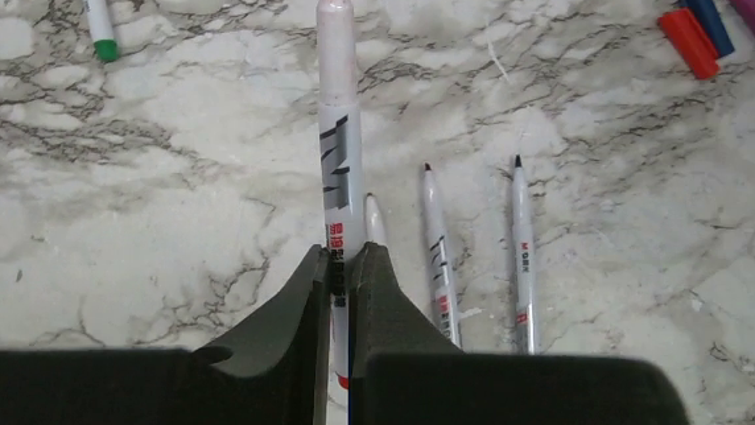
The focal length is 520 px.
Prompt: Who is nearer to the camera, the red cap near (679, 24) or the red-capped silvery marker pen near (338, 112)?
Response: red-capped silvery marker pen

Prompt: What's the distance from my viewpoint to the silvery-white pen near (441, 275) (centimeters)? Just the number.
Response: 25.8

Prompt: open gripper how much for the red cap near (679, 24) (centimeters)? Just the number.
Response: 1.6

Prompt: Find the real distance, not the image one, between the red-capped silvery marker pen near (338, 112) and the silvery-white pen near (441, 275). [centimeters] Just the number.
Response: 15.8

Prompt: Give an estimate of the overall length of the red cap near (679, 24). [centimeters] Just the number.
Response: 4.1

